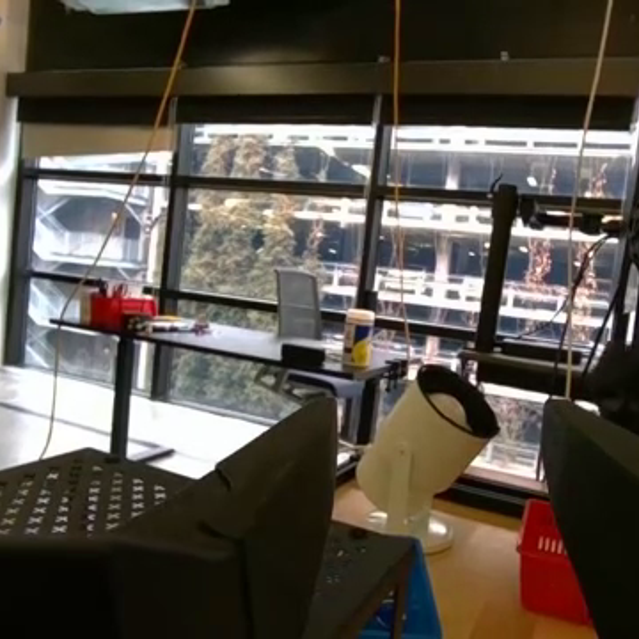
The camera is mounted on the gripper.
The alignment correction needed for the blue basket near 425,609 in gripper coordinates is 0.018 meters to the right and 0.280 meters down.
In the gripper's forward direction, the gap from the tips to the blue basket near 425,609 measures 0.224 meters.
